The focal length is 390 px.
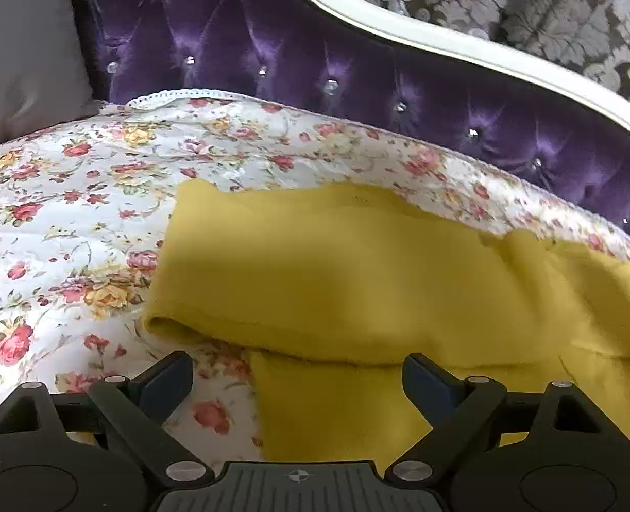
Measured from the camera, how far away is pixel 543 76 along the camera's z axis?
41.3 centimetres

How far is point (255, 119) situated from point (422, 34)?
254 mm

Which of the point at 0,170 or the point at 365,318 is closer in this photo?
the point at 365,318

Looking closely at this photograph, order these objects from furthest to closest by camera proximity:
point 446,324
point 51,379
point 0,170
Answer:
1. point 0,170
2. point 446,324
3. point 51,379

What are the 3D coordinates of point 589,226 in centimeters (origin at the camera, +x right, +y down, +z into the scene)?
(36.6, -4.3, 41.6)

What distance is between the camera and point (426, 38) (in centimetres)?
43.5

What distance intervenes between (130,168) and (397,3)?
0.432 m

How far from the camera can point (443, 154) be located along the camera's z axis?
1.382ft

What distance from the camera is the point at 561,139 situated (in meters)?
0.420

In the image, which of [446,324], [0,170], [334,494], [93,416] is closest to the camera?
[334,494]

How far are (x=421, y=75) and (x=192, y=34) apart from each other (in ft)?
0.990

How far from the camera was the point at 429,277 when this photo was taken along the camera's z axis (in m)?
0.237

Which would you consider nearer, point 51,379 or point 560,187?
point 51,379

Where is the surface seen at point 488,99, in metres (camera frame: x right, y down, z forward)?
(0.224, -0.201, 0.430)

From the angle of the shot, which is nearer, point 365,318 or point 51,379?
point 51,379

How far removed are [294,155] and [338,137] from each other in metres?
0.068

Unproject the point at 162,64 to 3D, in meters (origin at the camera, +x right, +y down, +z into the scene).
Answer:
(-0.203, -0.261, 0.444)

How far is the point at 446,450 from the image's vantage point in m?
0.067

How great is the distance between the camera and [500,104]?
427 mm

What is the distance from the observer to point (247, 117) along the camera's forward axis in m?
0.403

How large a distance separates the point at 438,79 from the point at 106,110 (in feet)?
1.387

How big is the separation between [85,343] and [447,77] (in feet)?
1.575

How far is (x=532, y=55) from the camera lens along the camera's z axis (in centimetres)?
41.1
